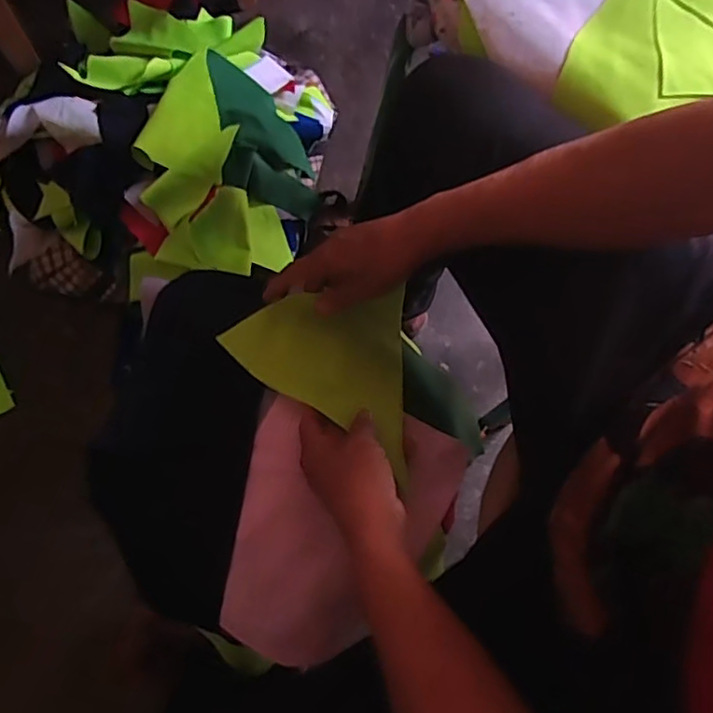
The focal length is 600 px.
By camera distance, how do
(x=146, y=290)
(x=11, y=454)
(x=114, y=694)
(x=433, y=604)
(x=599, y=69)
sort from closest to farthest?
(x=433, y=604) < (x=599, y=69) < (x=146, y=290) < (x=114, y=694) < (x=11, y=454)

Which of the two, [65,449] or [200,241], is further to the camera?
[65,449]

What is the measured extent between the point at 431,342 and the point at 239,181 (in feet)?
1.118

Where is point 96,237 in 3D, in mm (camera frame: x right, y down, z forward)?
(-340, -156, 785)

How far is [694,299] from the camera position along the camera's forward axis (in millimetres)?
406

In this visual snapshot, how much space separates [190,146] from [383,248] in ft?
1.363

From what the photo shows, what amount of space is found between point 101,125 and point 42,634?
61.6 centimetres

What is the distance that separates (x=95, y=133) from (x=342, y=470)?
0.561 metres

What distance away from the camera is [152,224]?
2.489ft

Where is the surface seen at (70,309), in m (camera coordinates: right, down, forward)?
(-0.411, -0.068, 0.862)

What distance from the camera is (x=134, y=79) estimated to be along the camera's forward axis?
75.7 centimetres

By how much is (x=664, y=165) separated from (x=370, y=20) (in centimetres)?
85.2

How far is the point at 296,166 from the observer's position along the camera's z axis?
0.820m

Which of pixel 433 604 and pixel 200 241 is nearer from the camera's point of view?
pixel 433 604

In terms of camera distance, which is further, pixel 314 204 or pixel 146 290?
pixel 314 204

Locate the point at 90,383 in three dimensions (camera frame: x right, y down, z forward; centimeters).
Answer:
(-37.7, 3.8, 85.0)

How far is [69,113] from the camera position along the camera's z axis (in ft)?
2.392

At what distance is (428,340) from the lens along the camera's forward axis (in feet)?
2.826

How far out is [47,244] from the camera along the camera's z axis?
2.638ft

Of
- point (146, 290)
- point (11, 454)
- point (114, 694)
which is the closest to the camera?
point (146, 290)

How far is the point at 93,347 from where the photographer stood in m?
0.861

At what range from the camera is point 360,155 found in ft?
3.175

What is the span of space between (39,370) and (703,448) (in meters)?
0.812
